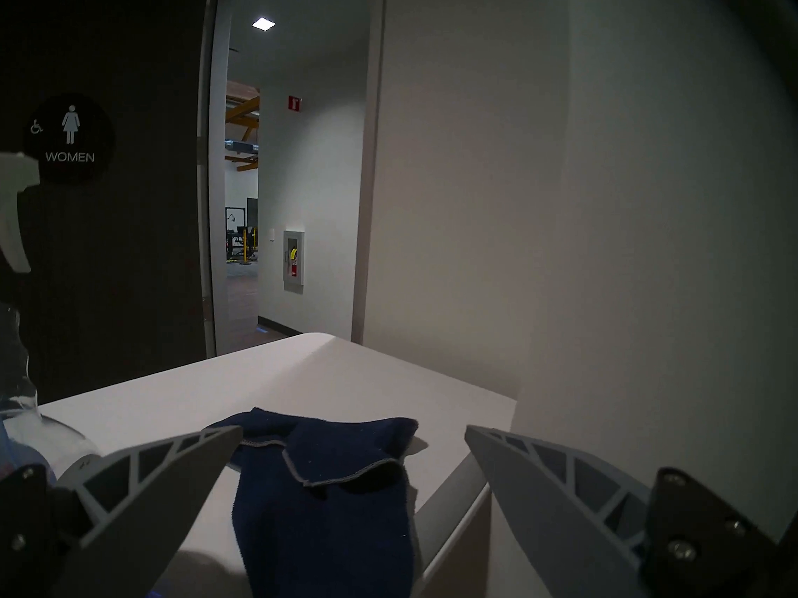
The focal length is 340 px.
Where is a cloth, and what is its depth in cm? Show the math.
Location: (320, 517)
Endpoints: (236, 537), (412, 540)
Apparent span = sqrt((412 - 236)^2 + (540 - 537)^2) = 176 px
Actual span: about 13.4 cm
Depth = focal length * actual span / apparent span = 340 * 13.4 / 176 = 25.9 cm
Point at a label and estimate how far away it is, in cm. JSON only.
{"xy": [67, 135], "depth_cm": 85.5}
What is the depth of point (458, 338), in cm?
64.9
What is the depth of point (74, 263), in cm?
99.1
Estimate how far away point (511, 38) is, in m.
0.46
